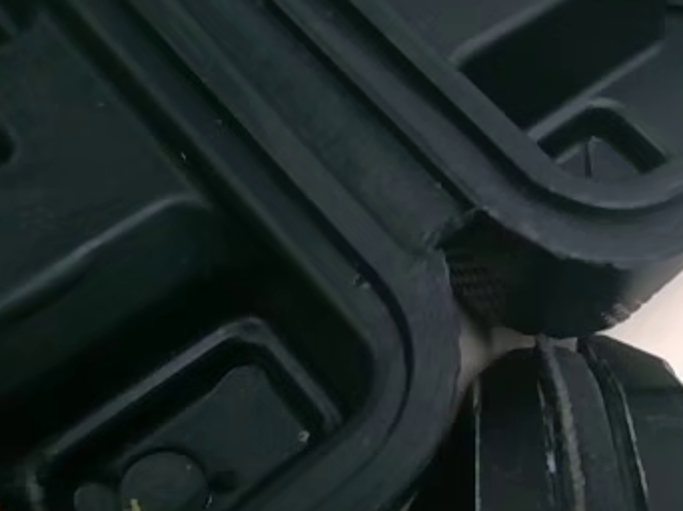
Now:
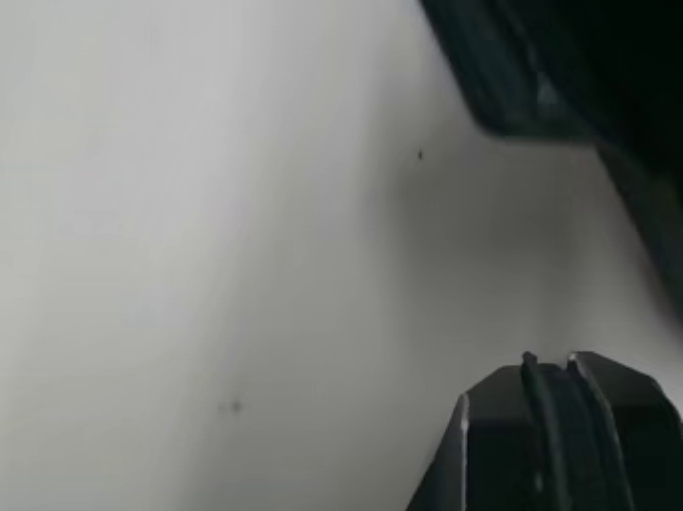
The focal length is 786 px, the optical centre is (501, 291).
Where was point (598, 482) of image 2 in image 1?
on the gripper
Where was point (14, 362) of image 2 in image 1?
out of view
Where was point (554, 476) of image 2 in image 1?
on the gripper
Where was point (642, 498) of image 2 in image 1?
on the gripper
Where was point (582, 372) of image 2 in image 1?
on the gripper
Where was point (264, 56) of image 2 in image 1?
out of view
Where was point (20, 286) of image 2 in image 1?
out of view
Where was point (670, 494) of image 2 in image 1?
on the gripper
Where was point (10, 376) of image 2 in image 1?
out of view
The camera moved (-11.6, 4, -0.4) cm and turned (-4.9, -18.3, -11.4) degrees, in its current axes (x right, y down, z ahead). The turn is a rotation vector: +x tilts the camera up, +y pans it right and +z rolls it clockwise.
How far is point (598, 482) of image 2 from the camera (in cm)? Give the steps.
In image 1: it moves with the camera, so can't triangulate
Estimated depth: about 6.6 cm
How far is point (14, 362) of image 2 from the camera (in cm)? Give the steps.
In image 1: out of view, so can't triangulate
Estimated depth: about 10.6 cm
